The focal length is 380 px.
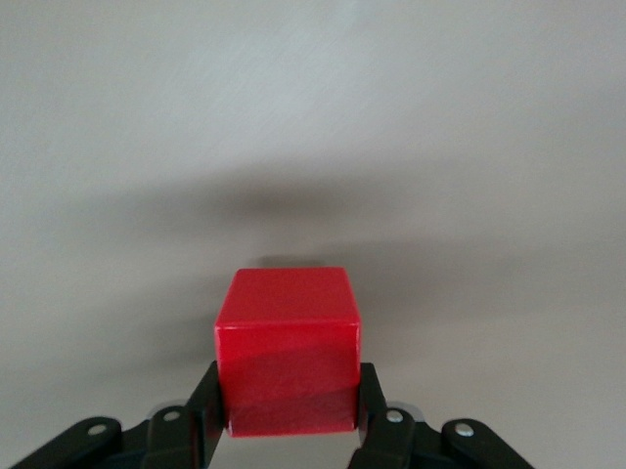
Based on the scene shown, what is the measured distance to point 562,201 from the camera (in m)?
0.21

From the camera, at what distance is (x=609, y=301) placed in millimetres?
235

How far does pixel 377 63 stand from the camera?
187mm

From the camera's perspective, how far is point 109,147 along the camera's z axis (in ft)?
0.61

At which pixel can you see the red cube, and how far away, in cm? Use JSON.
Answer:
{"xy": [287, 333], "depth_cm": 12.8}

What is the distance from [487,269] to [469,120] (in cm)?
8.6

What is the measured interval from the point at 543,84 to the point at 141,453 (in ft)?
0.78

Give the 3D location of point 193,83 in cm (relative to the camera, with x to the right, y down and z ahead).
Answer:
(-5.9, -7.5, 18.2)

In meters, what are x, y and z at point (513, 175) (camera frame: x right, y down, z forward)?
(0.109, -0.035, 0.208)

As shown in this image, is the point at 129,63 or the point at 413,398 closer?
the point at 129,63

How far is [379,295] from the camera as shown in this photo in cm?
22.1

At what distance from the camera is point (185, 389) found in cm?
22.7

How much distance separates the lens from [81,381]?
0.723ft

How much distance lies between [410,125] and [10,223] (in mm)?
212

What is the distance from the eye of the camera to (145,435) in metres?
0.11

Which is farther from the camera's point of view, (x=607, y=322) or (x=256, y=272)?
(x=607, y=322)

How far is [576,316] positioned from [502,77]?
154mm
